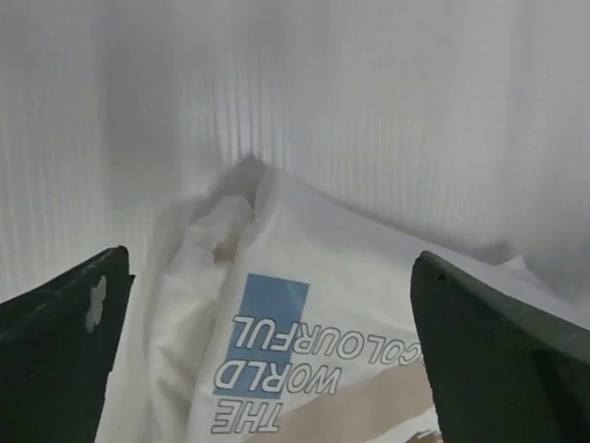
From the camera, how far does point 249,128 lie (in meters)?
0.206

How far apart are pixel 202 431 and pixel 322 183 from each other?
0.119m

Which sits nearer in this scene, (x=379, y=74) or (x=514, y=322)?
(x=514, y=322)

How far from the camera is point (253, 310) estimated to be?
208 mm

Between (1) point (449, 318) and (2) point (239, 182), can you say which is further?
(2) point (239, 182)

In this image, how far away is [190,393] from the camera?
0.223 metres

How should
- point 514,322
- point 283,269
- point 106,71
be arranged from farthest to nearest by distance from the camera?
1. point 283,269
2. point 106,71
3. point 514,322

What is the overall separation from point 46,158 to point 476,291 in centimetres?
14.9

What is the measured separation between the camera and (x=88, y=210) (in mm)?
187

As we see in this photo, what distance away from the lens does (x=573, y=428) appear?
0.073m

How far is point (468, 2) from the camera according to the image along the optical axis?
0.772 feet

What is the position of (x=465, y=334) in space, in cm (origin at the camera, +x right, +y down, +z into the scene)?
(3.6, 2.4, 11.0)

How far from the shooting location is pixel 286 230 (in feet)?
0.686

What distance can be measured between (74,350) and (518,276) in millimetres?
265

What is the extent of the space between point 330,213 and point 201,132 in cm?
7.0

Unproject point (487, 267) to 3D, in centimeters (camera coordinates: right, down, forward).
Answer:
(10.7, 2.5, 28.8)

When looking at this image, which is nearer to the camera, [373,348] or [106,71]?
[106,71]

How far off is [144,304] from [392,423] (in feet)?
0.443

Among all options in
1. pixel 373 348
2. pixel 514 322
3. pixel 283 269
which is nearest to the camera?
pixel 514 322

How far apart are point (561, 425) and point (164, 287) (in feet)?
0.533

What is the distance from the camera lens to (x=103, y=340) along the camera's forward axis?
0.417ft

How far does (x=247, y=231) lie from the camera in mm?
211

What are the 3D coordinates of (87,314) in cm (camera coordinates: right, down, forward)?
(-4.9, 2.2, 11.5)
